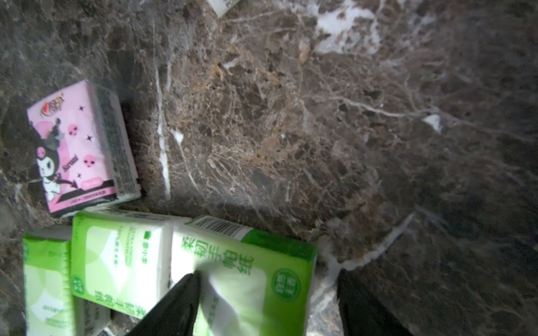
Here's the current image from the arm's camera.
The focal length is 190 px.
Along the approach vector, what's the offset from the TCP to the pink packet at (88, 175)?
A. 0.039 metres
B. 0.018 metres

A

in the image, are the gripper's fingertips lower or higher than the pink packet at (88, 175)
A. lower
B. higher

A

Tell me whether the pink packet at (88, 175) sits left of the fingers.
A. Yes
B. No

A

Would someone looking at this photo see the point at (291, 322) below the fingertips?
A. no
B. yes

B

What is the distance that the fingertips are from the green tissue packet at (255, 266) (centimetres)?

1.5 centimetres.

